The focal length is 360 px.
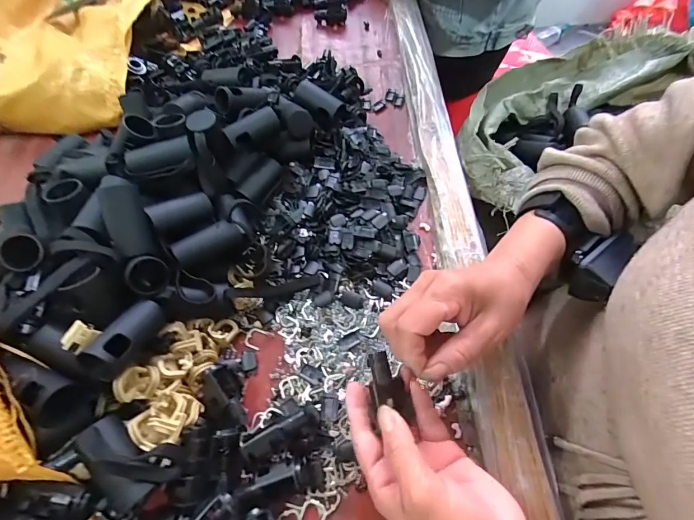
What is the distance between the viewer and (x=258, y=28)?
59.0 centimetres

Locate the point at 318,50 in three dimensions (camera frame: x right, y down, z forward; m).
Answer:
(-0.045, -0.333, 0.579)

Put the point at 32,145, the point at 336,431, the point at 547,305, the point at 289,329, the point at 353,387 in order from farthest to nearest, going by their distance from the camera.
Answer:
1. the point at 32,145
2. the point at 547,305
3. the point at 289,329
4. the point at 336,431
5. the point at 353,387

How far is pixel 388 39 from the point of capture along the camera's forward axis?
59.4 cm

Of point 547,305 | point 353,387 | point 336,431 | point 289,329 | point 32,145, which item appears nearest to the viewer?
point 353,387

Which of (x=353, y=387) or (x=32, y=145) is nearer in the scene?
(x=353, y=387)

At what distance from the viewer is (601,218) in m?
0.288

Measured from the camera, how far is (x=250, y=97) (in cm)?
44.9

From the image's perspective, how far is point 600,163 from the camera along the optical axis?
0.966ft

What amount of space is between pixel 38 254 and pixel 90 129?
0.878 ft

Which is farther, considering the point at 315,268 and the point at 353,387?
the point at 315,268

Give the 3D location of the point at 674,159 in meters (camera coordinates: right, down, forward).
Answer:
(0.217, -0.067, 0.242)

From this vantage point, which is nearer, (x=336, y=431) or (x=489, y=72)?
(x=336, y=431)

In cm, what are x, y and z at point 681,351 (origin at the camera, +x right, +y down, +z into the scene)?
(15.7, 4.3, 17.1)

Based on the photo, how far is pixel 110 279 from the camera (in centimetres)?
30.2

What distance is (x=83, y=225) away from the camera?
30.8cm

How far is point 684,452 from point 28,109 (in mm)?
688

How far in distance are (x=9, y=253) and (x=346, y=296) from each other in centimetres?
28.4

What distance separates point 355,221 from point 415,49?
1.074 ft

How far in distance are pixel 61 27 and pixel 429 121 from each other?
57.6 cm

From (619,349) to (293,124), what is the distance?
1.222 feet

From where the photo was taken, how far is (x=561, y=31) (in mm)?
1606

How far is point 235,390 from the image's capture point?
317 mm
